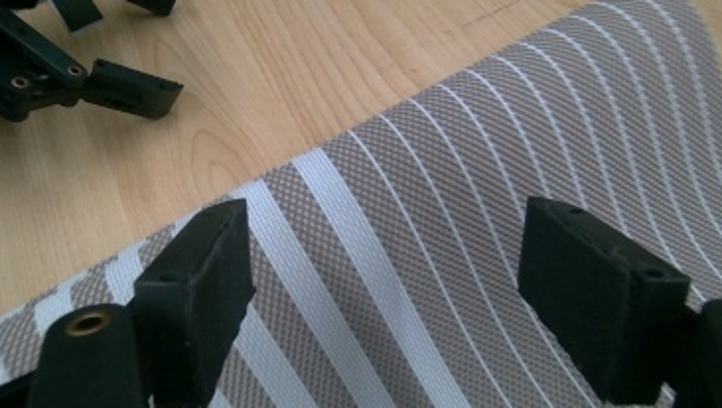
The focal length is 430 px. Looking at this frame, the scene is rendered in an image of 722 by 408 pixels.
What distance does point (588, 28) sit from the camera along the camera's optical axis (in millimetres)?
192

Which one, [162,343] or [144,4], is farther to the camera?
[144,4]

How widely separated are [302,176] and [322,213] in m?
0.02

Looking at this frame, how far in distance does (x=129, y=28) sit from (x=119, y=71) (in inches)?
3.26

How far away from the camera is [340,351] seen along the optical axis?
0.16 metres

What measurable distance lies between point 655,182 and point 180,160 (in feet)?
0.73

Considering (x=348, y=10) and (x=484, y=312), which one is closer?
(x=484, y=312)

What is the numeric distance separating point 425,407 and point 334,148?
0.336 ft

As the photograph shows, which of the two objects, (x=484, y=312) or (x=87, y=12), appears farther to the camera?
(x=87, y=12)

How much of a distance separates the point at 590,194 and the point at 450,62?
100mm

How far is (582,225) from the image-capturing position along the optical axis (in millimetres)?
87

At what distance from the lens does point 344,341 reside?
0.16m

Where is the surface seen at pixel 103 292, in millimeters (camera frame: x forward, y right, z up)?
(136, -84, -29)

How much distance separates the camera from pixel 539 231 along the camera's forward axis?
3.78 inches

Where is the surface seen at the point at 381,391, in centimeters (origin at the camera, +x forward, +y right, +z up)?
(16.0, 0.8, -7.0)

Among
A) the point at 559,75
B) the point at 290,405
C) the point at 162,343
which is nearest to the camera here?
the point at 162,343

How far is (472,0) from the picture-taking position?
251 millimetres

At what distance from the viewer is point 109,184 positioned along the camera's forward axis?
0.676 ft

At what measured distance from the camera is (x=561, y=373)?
0.538ft

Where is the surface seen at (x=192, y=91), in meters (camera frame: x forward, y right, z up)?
(0.228, -0.092, 0.061)

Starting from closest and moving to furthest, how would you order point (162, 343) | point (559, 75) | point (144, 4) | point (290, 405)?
point (162, 343)
point (290, 405)
point (559, 75)
point (144, 4)

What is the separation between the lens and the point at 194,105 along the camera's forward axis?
0.736ft

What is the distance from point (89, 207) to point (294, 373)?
13.1 centimetres
